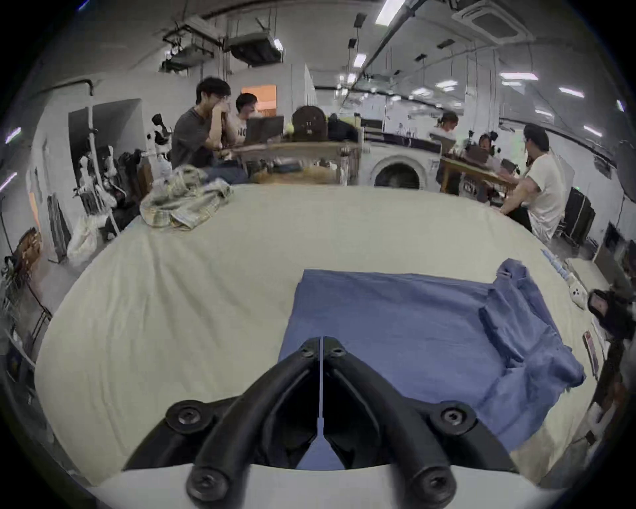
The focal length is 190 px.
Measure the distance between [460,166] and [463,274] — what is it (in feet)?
3.886

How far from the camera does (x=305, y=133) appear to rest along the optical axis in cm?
100.9

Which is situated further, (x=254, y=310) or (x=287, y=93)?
(x=287, y=93)

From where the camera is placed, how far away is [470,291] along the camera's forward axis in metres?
0.284

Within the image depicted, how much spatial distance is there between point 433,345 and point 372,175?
46.11 inches

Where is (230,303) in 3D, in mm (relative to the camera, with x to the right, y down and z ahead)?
(-140, 77, 273)

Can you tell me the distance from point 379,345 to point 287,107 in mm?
6199

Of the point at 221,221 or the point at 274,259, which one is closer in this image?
the point at 274,259

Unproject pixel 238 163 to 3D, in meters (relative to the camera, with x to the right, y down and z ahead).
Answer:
(-0.644, -0.743, 1.326)

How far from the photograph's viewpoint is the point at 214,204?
1.814 ft

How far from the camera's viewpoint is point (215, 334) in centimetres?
22.7

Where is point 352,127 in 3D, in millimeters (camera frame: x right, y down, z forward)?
(233, -876, 1093)

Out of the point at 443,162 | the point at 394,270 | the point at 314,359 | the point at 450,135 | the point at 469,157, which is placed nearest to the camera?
the point at 314,359

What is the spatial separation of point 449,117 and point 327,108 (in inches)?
230.66

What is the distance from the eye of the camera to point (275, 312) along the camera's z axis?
26.6cm

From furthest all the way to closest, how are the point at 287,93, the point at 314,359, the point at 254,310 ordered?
1. the point at 287,93
2. the point at 254,310
3. the point at 314,359

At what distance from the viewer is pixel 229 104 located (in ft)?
3.111

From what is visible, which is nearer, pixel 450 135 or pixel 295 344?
pixel 295 344

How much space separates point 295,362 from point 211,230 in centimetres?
48.0

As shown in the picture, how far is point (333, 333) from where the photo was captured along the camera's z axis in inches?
9.43

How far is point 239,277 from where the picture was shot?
321mm

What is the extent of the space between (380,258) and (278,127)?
4.565 ft

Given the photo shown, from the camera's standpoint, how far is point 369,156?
107.2cm
